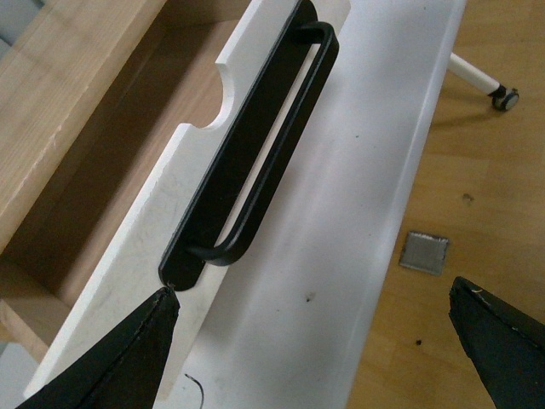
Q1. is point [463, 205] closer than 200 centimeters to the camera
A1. yes

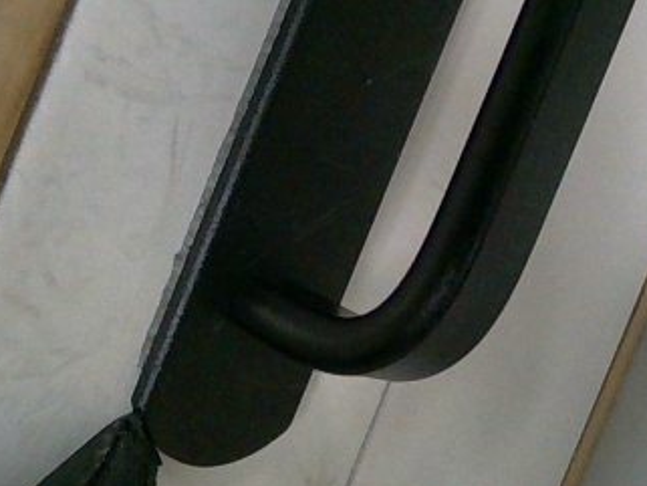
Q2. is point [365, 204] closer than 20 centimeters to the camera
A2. yes

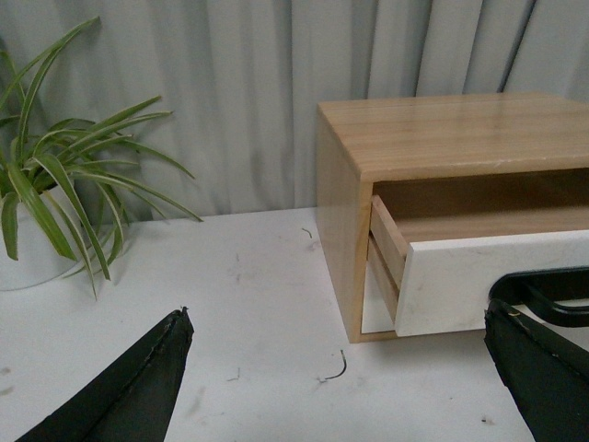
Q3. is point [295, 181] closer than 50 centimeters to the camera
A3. no

